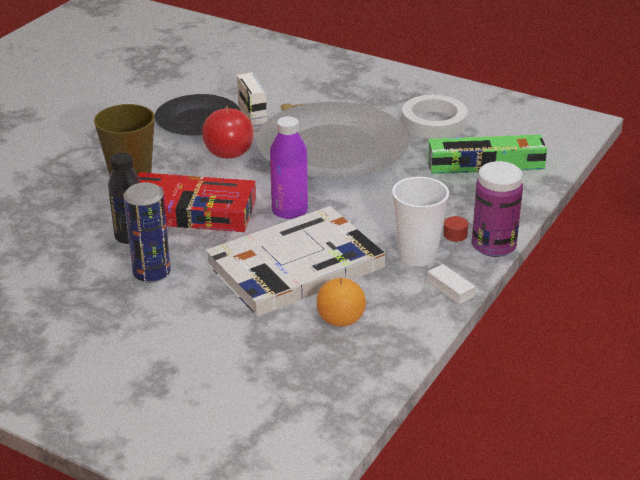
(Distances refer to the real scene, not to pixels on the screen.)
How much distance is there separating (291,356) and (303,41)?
916 millimetres

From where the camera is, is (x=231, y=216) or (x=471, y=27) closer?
(x=231, y=216)

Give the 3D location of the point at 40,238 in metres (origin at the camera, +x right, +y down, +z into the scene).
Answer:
(-0.404, -0.002, 1.733)

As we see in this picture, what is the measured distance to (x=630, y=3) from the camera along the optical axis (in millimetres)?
4548

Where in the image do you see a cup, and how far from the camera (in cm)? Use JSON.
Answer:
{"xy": [127, 141], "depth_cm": 179.0}

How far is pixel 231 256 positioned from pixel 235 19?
9.605 feet

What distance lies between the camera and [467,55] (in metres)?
4.192

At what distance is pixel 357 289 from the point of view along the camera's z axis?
1.540 metres

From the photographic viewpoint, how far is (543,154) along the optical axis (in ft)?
6.117

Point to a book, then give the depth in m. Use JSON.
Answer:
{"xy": [294, 259], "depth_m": 1.645}

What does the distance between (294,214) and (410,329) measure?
30.3cm

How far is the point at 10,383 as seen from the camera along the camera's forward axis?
1.475m

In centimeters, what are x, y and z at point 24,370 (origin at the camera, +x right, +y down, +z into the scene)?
(-36.9, 16.3, 149.5)

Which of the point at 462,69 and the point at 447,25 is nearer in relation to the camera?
the point at 462,69

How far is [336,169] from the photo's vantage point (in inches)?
73.81

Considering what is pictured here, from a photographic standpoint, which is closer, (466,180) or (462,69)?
(466,180)

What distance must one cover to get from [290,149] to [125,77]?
0.559 meters

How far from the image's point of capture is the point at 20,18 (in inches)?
175.84

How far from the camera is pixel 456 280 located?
1611 mm
